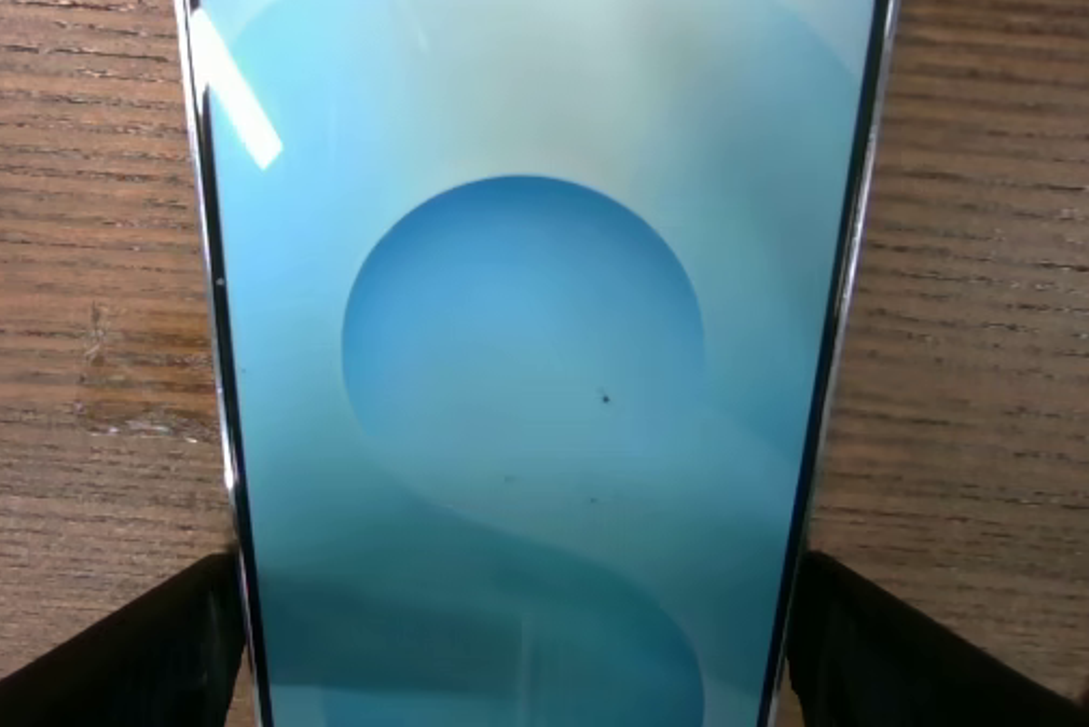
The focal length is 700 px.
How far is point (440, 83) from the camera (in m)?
0.070
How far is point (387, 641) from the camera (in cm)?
9.0
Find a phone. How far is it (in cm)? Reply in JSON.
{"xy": [533, 143], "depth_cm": 7.2}
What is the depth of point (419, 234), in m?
0.075
